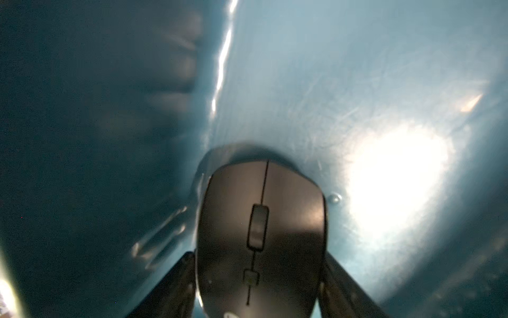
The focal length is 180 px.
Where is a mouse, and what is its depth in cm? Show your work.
Position in the image: (262, 231)
Edges: (196, 239), (326, 239)
Apparent span = 326 - 196 = 130 px
True span ≈ 5.8 cm
Distance from the camera = focal length × true span / apparent span = 180 × 5.8 / 130 = 8.0 cm
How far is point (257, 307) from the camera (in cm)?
7.8
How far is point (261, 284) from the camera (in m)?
0.08
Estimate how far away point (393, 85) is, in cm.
6.5
